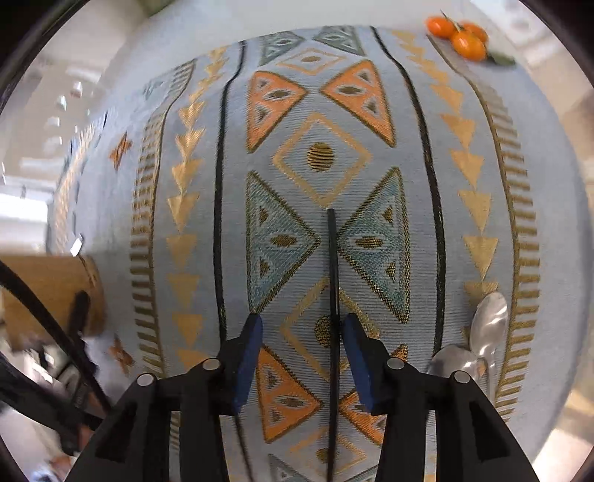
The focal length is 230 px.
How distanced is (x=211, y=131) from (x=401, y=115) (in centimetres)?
13.0

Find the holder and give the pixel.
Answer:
[48,293]

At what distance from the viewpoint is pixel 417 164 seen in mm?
109

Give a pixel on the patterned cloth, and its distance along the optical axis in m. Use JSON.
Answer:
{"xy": [186, 185], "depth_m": 0.140}

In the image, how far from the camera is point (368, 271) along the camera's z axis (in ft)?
0.380

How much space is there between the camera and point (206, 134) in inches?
5.41

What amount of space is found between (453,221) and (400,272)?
4.4 centimetres

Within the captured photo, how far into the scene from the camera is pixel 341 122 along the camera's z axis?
118 millimetres

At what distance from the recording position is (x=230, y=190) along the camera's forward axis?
133 mm

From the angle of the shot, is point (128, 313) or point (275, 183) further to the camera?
point (128, 313)

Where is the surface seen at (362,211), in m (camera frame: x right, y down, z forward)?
(0.035, -0.027, 0.117)

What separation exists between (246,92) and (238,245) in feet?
0.389

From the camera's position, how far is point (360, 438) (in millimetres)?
114

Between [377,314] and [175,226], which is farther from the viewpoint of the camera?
[175,226]

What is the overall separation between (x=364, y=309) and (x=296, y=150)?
98 millimetres

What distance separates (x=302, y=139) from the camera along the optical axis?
12.3 centimetres

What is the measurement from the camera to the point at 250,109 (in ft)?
0.430

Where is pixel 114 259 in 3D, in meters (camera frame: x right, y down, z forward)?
(-0.164, -0.003, 0.156)

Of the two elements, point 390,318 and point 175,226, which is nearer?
point 390,318
